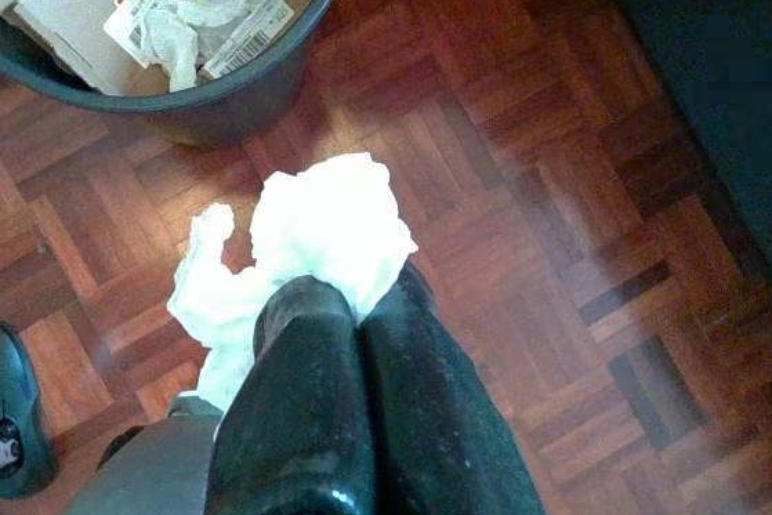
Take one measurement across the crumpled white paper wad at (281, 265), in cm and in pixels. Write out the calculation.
Actual size ~ 4.7 cm
Opposite edges: (185, 329), (392, 192)
Size in pixels = sqrt((392 - 185)**2 + (329 - 192)**2) = 248 px
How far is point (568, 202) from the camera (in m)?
0.658
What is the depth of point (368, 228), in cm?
8.7
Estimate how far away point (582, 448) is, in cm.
67.0
